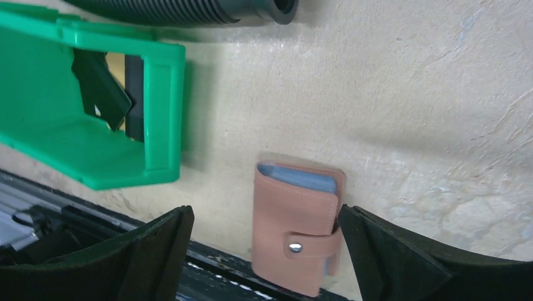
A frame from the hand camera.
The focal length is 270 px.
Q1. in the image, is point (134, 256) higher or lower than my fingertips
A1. lower

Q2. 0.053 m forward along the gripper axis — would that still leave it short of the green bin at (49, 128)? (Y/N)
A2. Y

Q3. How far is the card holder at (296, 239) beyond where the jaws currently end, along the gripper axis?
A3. 0.016 m

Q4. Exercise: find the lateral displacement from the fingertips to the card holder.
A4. right by 0.022 m

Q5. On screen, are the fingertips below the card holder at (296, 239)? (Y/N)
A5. N

